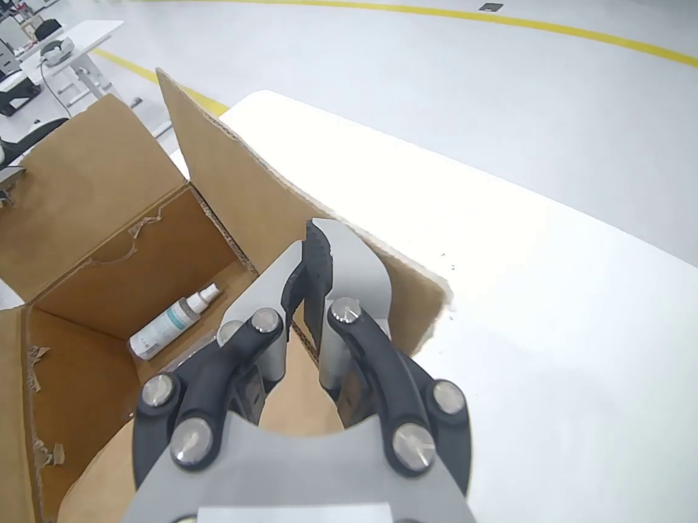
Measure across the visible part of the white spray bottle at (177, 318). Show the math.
Physical size ≈ 13.7 cm
Edge pixels: (133, 354), (217, 287)
Size in the image = √((217 - 133)² + (354 - 287)²) = 107 px
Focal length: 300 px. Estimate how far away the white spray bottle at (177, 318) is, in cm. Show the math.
Depth = focal length × physical size / size in the image = 300 × 13.7 / 107 = 38.4 cm
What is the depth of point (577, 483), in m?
0.221
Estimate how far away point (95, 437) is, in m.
0.277
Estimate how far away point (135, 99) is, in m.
2.479
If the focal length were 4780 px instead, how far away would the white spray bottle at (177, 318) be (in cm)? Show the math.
Depth = focal length × physical size / size in the image = 4780 × 13.7 / 107 = 612.0 cm
